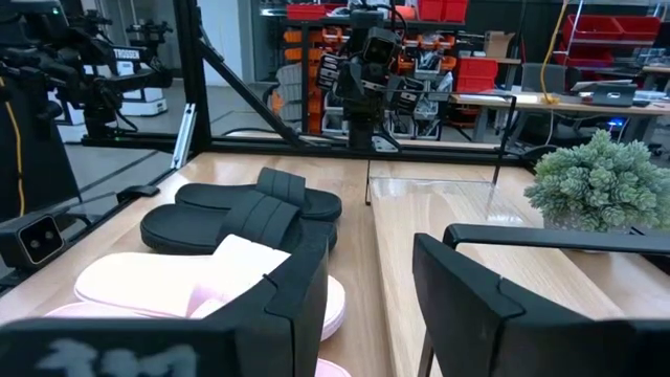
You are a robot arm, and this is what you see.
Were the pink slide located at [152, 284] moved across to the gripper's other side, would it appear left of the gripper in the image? no
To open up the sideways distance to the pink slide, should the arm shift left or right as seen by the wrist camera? right
